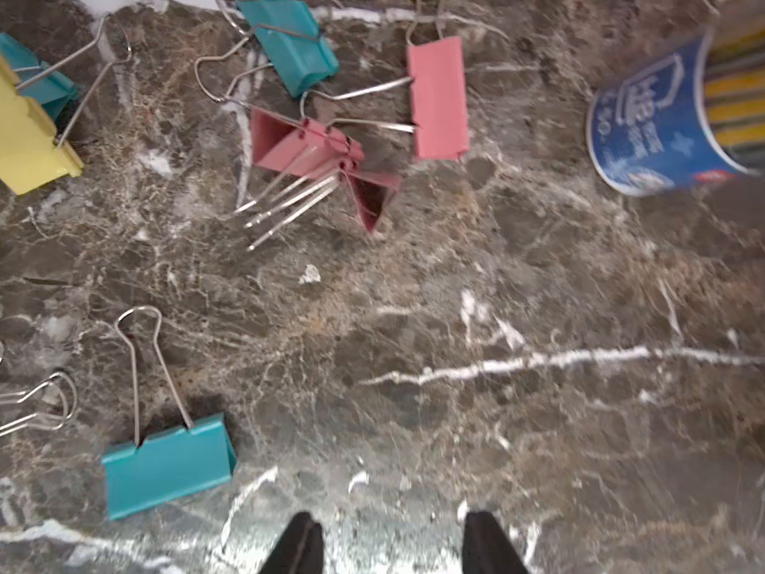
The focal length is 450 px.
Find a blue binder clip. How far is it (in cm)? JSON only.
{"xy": [180, 461], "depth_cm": 19.4}
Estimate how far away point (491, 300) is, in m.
0.240
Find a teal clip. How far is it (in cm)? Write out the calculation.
Location: (278, 14)
Edges: (255, 35), (306, 5)
Span in the image = sqrt((306 - 255)^2 + (35 - 5)^2) = 59 px
Physical span: about 2.6 cm
Depth = focal length * physical span / span in the image = 450 * 2.6 / 59 = 19.8 cm
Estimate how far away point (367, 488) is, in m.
0.229
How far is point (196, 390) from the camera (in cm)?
20.8
